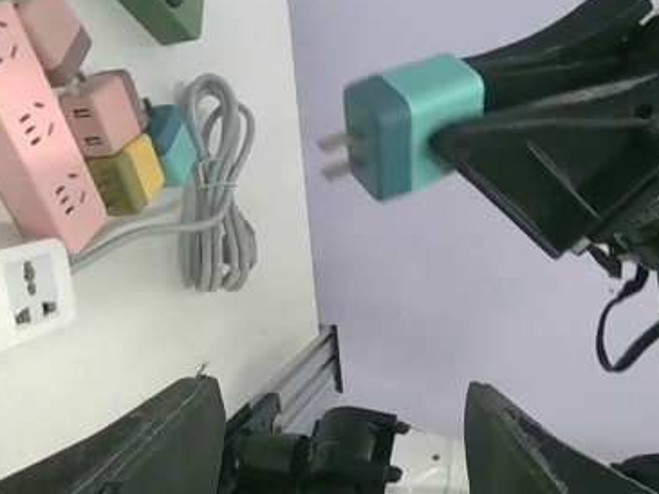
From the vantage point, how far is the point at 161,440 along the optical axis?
104 millimetres

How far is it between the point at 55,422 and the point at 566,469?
388 mm

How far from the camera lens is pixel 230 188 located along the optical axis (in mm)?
565

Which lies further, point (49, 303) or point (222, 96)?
point (222, 96)

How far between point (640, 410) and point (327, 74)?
549mm

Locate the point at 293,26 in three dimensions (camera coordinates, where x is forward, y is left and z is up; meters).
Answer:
(0.838, 0.040, 0.252)

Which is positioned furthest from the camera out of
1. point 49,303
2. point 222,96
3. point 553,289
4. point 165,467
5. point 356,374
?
point 356,374

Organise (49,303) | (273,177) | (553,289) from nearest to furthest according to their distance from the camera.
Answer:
(49,303) < (273,177) < (553,289)

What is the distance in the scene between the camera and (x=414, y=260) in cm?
85.8

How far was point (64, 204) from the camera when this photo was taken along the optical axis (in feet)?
1.293

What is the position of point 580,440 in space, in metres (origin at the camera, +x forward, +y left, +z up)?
(0.858, -0.316, -0.244)

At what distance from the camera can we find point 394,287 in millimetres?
873

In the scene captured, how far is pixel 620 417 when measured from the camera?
0.837m

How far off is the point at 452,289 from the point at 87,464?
78.2 centimetres

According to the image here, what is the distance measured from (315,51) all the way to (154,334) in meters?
0.442

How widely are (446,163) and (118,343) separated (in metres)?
0.302

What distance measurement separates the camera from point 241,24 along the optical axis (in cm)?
69.0

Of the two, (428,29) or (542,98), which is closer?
(542,98)

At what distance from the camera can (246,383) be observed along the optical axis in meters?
0.669

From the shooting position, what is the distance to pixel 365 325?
0.897 meters

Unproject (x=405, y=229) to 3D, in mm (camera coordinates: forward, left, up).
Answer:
(851, -91, 20)

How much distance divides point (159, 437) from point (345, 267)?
0.780 metres
